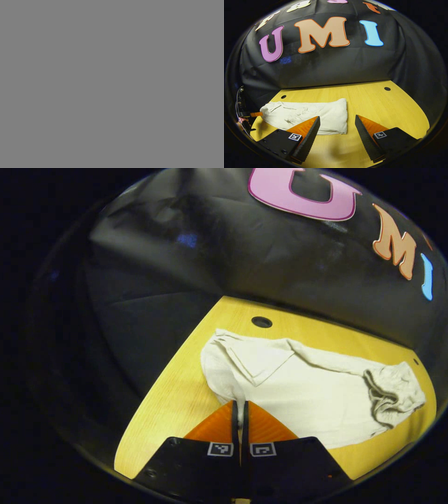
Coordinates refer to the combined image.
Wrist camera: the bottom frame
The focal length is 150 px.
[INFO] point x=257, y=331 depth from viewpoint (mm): 343
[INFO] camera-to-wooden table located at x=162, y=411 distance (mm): 162
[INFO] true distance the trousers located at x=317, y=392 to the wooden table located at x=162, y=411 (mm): 230
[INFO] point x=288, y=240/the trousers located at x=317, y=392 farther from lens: point x=288, y=240
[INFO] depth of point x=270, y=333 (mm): 338
